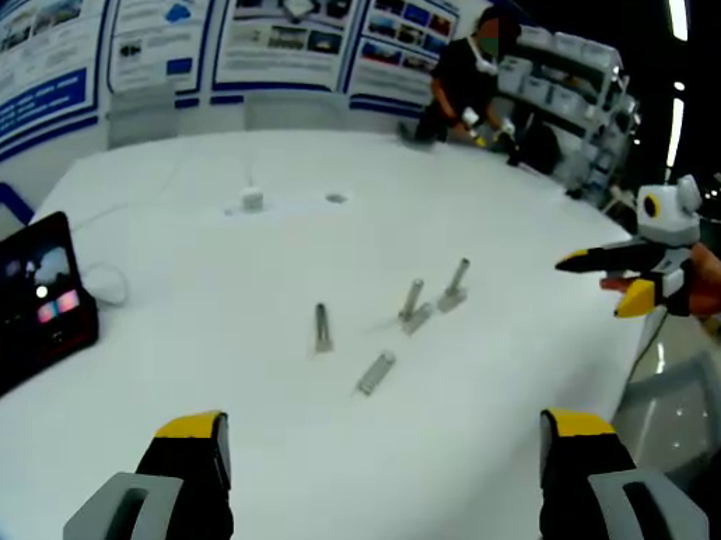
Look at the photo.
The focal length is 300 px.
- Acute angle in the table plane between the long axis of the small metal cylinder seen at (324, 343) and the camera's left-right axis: 78 degrees
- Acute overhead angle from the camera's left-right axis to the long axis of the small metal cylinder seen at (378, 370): 51 degrees
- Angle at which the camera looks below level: 37 degrees
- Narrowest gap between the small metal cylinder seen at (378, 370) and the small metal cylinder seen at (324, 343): 5 centimeters
